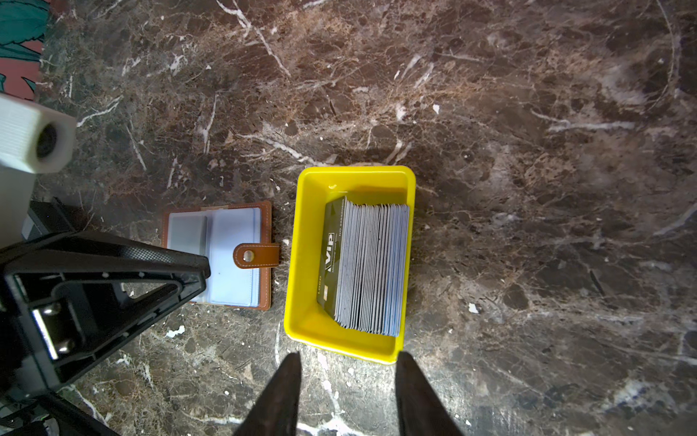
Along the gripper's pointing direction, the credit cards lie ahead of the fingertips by 0.08m.
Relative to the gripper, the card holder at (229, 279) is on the left.
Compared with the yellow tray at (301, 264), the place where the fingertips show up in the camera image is lower.
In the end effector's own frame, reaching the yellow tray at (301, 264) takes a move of 0.04m to the left, 0.03m down and 0.11m forward.
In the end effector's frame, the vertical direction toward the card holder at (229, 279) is down.
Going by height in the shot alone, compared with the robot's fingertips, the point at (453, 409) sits lower.
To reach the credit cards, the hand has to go right.
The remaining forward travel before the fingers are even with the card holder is 0.15m.
